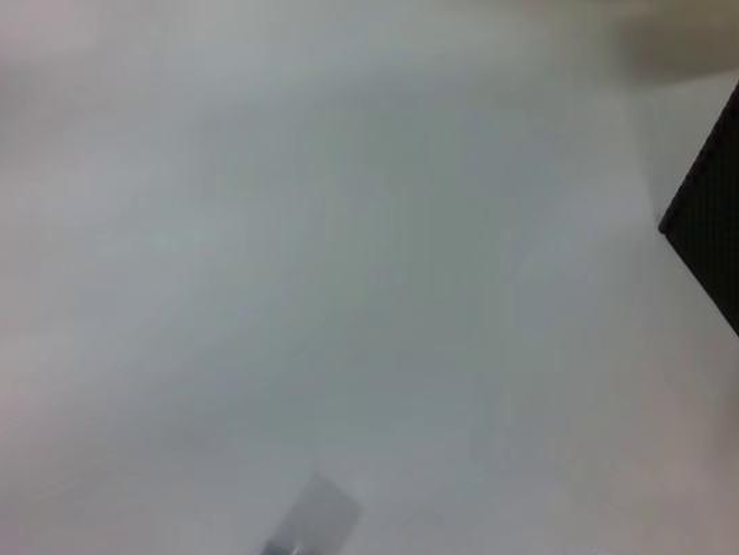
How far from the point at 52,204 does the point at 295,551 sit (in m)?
0.13

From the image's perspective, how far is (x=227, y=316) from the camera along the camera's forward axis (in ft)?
0.79

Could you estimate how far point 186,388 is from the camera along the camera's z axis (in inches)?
9.05

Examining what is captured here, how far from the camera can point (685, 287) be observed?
0.24m

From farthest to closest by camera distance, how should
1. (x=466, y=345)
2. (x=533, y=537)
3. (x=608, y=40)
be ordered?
(x=608, y=40), (x=466, y=345), (x=533, y=537)

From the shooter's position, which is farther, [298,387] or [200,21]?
[200,21]

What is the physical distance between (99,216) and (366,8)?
122 mm

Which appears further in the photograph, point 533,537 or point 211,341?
point 211,341

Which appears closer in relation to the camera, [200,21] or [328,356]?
[328,356]

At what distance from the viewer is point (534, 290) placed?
0.24 metres

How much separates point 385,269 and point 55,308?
0.10 m

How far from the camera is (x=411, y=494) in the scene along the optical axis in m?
0.21

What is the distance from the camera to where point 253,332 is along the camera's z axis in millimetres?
238

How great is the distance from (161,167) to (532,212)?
0.389 feet

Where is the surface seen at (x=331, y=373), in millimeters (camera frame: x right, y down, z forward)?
(-11, 27, 231)

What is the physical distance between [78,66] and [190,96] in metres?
0.04

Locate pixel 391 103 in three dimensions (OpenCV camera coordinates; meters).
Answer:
(0.007, -0.059, 0.279)

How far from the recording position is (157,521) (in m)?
0.21

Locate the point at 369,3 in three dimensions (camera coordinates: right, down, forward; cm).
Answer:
(0.0, -10.0, 30.1)

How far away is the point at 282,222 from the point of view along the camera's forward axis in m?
0.26

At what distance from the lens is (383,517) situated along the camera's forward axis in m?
0.21

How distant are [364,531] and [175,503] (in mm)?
49

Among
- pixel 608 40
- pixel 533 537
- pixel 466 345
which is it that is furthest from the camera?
pixel 608 40
